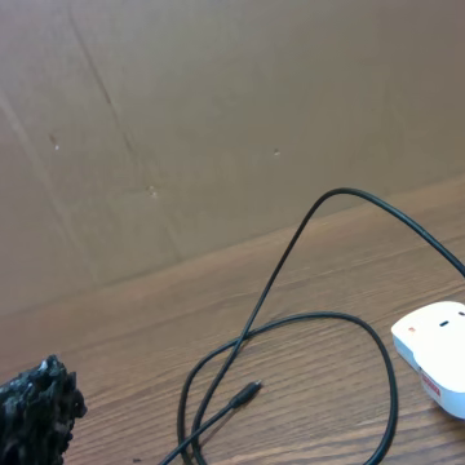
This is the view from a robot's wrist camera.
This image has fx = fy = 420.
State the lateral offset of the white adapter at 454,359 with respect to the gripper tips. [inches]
Right by 4.1 in
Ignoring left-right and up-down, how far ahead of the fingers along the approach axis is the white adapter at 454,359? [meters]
Roughly 0.133 m
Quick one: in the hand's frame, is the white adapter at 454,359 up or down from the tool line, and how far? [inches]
Down by 4.4 in
